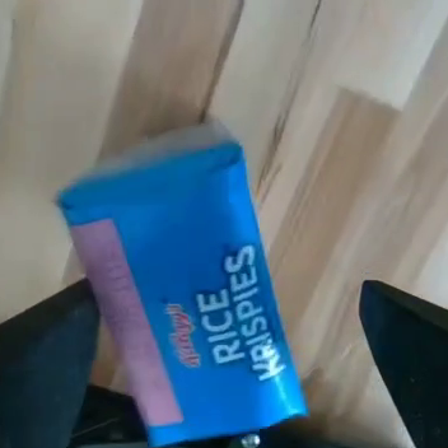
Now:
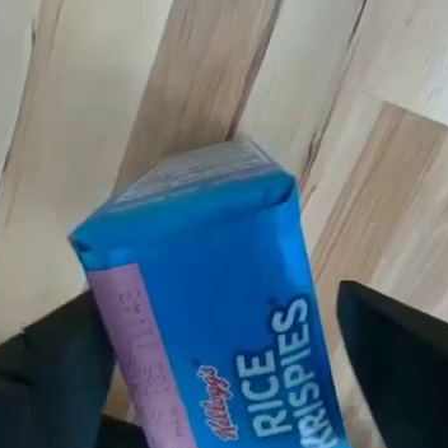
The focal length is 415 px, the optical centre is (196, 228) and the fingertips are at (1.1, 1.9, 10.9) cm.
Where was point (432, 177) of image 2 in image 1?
[385, 155]
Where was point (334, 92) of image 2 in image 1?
[295, 78]
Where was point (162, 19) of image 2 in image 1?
[136, 10]
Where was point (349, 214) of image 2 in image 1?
[312, 191]
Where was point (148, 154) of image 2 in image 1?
[126, 134]
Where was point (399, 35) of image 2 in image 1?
[353, 29]
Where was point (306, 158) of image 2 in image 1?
[271, 140]
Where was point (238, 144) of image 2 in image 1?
[209, 125]
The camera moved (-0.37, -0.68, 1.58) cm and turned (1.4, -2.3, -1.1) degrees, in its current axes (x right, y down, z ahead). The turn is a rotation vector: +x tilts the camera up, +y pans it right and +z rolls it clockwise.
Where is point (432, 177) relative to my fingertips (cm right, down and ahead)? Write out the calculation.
Same point in image 1: (385, 155)
Lens distortion: small
Corrected for the turn = (385, 155) rotated by (-1.4, 2.3, 1.1) degrees = (406, 168)
Disparity in x = 406 - 432 = -26 px
Pixels from centre = 406 - 196 = 210 px
Depth = (focal length * move right - pixels from centre * move ahead) / disparity = (415 * (-0.37) - 210 * 1.58) / (-26) = (-153.55 - 331.8) / (-26) = -485.35 / (-26) = 18.7 cm
Right of the camera = (x - centre x) * depth / focal length = (432 - 196) * 18.7 / 415 = 10.6 cm
Down from the camera = (y - centre y) * depth / focal length = (177 - 228) * 18.7 / 415 = -2.3 cm
From the fingertips = (right, down, depth) - fingertips = (10.6, -2.3, 18.7) - (1.1, 1.9, 10.9) = (9.5, -4.2, 7.8) cm
Between the fingers? no
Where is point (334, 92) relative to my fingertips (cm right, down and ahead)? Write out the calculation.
Same point in image 1: (295, 78)
Lens distortion: small
Corrected for the turn = (295, 78) rotated by (-1.4, 2.3, 1.1) degrees = (315, 90)
Disparity in x = 315 - 334 = -19 px
Pixels from centre = 315 - 196 = 119 px
Depth = (focal length * move right - pixels from centre * move ahead) / disparity = (415 * (-0.37) - 119 * 1.58) / (-19) = (-153.55 - 188.02) / (-19) = -341.57 / (-19) = 18.0 cm
Right of the camera = (x - centre x) * depth / focal length = (334 - 196) * 18.0 / 415 = 6.0 cm
Down from the camera = (y - centre y) * depth / focal length = (92 - 228) * 18.0 / 415 = -5.9 cm
From the fingertips = (right, down, depth) - fingertips = (6.0, -5.9, 18.0) - (1.1, 1.9, 10.9) = (4.9, -7.8, 7.1) cm
Between the fingers? no
